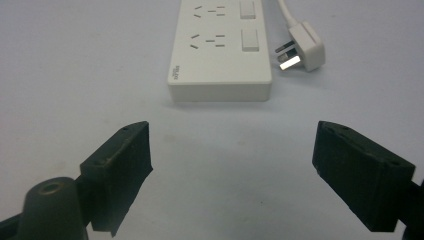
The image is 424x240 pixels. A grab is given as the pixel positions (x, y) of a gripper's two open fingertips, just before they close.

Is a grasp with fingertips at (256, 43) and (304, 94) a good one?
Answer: No

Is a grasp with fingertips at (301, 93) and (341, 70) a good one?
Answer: No

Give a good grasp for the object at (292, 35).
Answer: [[286, 38], [300, 80]]

